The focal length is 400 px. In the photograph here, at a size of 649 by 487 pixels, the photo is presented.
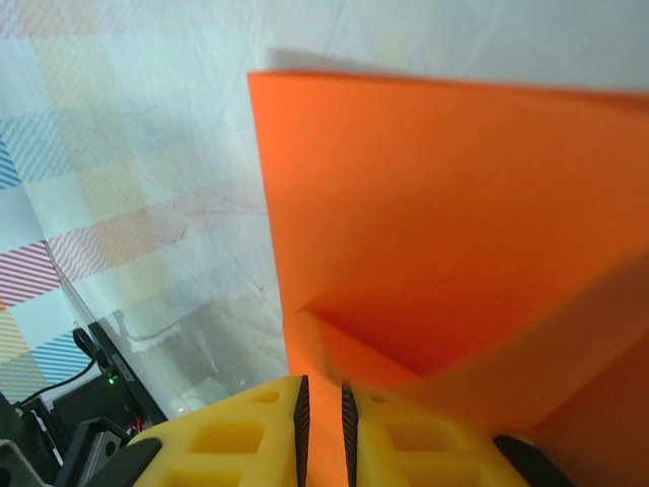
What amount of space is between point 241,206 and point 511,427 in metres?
0.076

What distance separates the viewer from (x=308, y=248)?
0.287 ft

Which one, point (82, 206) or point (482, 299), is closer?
point (482, 299)

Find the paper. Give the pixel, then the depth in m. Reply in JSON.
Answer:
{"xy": [436, 203], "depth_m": 0.060}

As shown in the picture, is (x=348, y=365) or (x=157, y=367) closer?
(x=348, y=365)

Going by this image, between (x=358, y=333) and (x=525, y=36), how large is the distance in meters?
0.062

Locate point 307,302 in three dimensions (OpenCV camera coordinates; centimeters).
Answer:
(-0.3, 1.4, 9.7)

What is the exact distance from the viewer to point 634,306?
0.046m

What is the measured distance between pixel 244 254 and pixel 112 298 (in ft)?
0.821

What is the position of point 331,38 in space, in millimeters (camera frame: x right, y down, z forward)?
(2, -33, 62)

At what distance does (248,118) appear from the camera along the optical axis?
8.7 centimetres

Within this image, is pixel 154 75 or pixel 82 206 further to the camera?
pixel 82 206

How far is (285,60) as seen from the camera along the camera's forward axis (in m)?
0.072

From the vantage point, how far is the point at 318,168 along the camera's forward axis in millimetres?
75

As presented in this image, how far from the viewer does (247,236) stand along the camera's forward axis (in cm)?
10.8

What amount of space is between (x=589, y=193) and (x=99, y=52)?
0.503ft

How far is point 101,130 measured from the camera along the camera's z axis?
0.553 feet

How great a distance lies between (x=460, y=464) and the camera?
0.183ft
